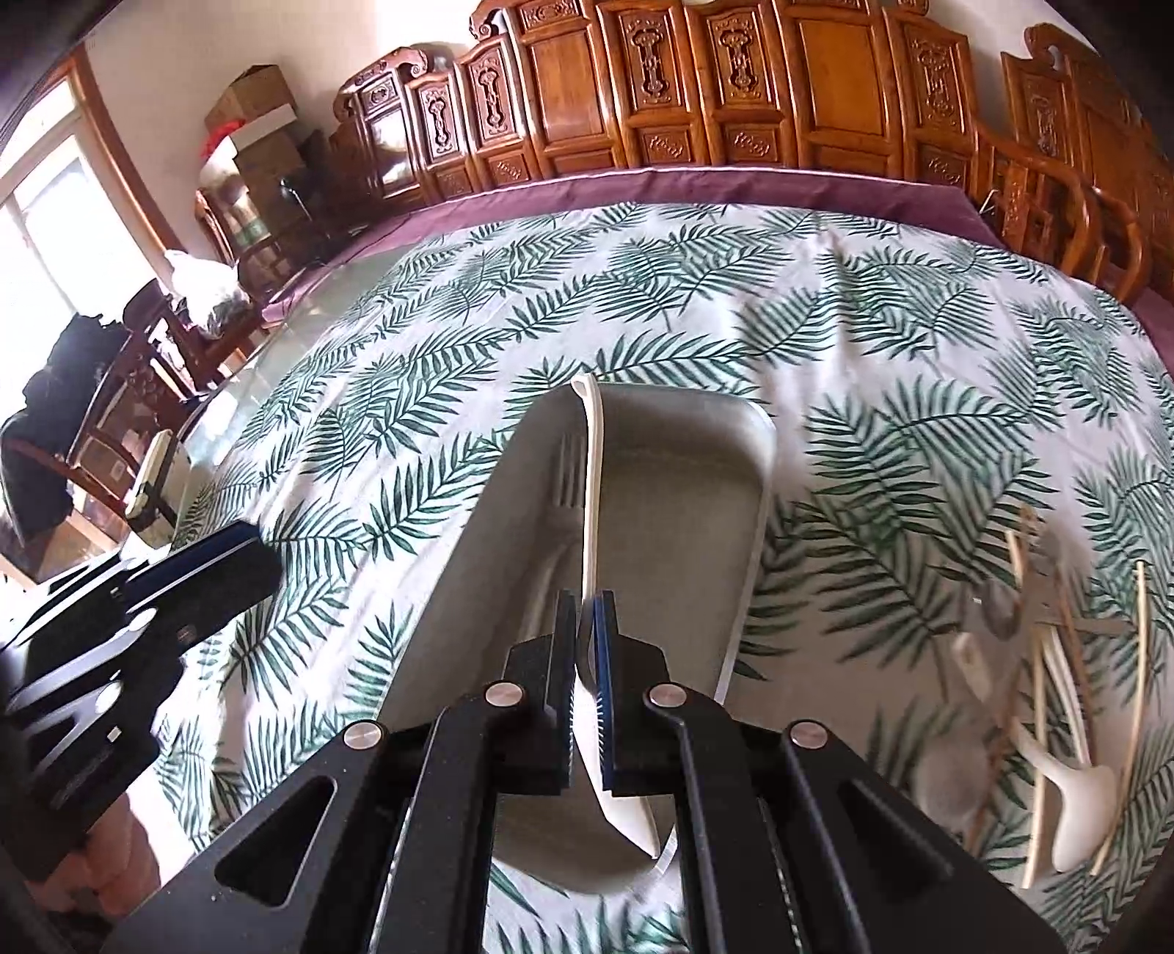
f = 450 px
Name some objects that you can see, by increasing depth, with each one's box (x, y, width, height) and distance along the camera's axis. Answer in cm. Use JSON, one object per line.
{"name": "gray metal tray", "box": [379, 384, 397, 508], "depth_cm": 23.4}
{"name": "metal fork", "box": [518, 433, 68, 208], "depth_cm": 24.3}

